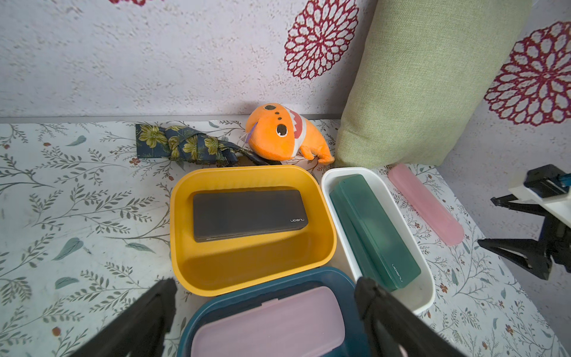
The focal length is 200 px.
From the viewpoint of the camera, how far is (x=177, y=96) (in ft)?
1.312

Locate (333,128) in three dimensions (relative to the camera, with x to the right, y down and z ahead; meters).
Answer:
(0.169, -0.126, 0.550)

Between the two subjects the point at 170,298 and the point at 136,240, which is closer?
the point at 170,298

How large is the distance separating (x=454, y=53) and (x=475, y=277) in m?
0.448

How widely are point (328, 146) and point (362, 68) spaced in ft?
0.534

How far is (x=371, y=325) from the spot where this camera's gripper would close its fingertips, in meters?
0.043

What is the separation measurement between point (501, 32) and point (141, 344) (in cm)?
65.8

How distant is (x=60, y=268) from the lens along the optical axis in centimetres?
24.7

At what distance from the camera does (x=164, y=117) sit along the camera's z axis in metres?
0.416

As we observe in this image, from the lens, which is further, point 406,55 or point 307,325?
point 406,55

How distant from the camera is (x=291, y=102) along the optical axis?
0.516 m

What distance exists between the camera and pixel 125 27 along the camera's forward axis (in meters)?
0.290

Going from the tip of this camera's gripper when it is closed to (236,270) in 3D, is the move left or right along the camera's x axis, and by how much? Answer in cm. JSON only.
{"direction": "left", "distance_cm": 5.2}

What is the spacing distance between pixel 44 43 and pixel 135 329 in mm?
402

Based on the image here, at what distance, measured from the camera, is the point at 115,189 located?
309 mm

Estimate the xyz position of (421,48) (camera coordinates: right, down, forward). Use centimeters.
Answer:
(25.2, -20.1, 33.4)

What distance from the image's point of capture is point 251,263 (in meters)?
0.307

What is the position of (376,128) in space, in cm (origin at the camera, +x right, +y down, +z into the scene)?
(21.6, -9.2, 40.9)

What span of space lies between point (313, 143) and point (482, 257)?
1.624ft

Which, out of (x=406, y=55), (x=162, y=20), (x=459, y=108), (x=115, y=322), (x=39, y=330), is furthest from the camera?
(x=459, y=108)

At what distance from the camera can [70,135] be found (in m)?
0.327

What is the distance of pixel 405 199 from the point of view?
1.636 ft

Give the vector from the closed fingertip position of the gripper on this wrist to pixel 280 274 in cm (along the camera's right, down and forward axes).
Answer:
(1.2, 6.9, 16.4)

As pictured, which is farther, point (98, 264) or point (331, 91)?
point (331, 91)

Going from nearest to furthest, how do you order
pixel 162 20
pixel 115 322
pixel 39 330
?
pixel 115 322 < pixel 39 330 < pixel 162 20

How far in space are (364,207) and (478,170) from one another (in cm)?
49.0

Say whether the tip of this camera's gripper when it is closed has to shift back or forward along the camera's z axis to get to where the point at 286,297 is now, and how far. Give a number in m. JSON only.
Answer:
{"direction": "forward", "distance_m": 0.189}
